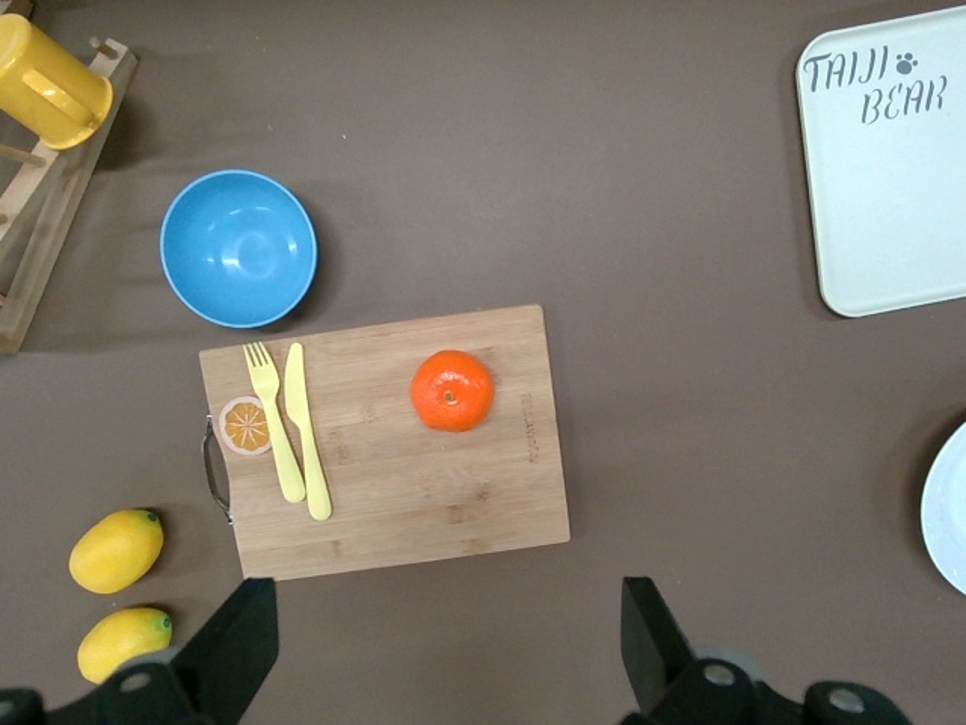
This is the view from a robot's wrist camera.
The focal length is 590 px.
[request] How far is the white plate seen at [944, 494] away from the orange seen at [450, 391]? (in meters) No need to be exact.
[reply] That's roughly 0.51 m.
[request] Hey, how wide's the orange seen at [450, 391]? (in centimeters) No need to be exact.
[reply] About 7 cm, judging by the image.
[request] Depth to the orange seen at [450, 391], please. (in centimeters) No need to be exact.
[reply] It's roughly 50 cm from the lens.
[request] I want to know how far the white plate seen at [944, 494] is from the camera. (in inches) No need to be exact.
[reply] I'd estimate 23 in.
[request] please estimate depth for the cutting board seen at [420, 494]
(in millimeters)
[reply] Looks like 574 mm.
